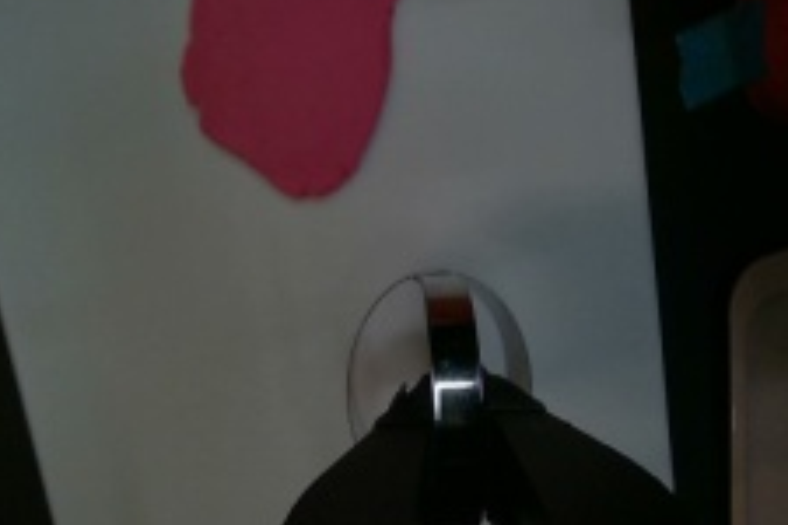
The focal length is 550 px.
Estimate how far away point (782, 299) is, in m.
0.24
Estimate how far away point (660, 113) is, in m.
0.22
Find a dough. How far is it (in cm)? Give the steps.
Position in the image: (292, 47)
Edge pixels: (189, 31), (391, 50)
Apparent size = sqrt((391 - 189)^2 + (50 - 31)^2) = 203 px
True size ≈ 7.6 cm
Distance = focal length * true size / apparent size = 550 * 7.6 / 203 = 20.6 cm
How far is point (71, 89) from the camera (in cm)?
20.3
